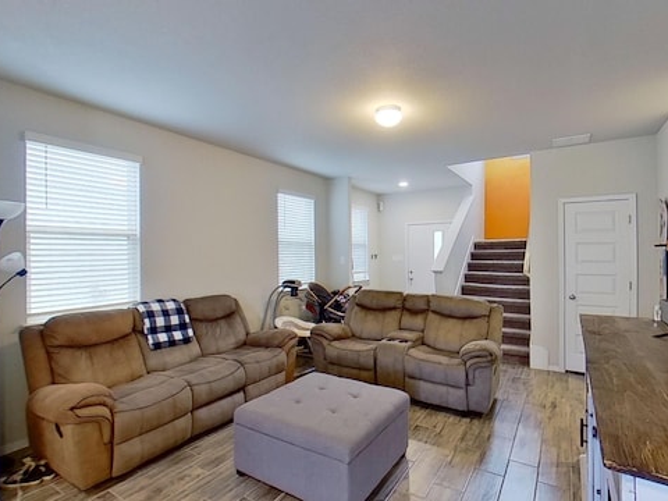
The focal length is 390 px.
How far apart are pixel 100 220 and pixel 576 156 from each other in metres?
4.94

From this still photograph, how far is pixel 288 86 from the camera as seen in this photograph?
9.31ft

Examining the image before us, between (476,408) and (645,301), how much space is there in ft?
7.61

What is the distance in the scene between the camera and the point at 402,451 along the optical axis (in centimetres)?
264

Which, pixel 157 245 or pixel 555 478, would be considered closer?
pixel 555 478

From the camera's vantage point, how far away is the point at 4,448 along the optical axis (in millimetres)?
2685

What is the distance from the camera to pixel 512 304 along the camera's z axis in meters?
5.74

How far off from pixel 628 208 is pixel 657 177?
0.38 meters

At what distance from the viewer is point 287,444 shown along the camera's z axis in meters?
2.24

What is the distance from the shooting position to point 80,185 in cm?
318

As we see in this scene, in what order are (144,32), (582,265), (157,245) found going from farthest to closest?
(582,265) > (157,245) > (144,32)

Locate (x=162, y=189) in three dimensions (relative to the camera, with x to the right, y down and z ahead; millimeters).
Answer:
(-1692, -594, 3821)

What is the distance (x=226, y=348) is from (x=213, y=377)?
790 mm

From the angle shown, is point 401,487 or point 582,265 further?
point 582,265

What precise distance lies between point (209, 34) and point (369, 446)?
2.45 m

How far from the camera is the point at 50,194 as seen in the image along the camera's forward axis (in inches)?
117

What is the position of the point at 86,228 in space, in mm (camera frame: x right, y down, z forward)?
(-2044, -178, 3201)

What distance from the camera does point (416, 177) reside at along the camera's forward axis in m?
6.45

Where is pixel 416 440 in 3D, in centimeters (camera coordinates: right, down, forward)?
(62, 144, 299)

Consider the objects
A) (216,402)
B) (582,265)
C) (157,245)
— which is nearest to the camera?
(216,402)

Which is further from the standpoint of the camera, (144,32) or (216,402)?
(216,402)

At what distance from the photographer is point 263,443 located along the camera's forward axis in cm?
234

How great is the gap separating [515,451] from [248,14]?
128 inches
